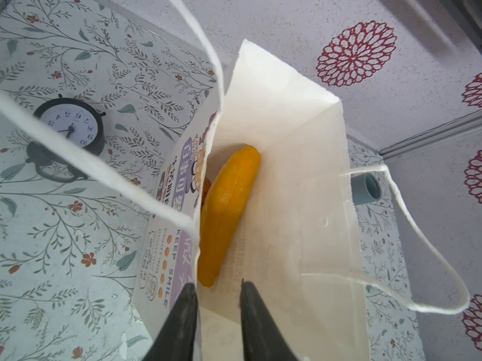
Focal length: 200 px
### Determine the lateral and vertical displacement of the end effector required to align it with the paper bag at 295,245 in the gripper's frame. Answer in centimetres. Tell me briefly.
It's 7.1cm right and 4.9cm down in the gripper's frame.

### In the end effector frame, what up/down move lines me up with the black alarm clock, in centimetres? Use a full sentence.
The up/down move of the end effector in its own frame that lines it up with the black alarm clock is 3.3cm up.

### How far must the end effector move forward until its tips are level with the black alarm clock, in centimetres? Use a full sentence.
The axial distance from the jaws to the black alarm clock is 25.1cm.

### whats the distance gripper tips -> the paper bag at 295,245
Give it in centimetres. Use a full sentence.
The distance from the fingertips to the paper bag at 295,245 is 11.8cm.

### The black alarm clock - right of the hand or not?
no

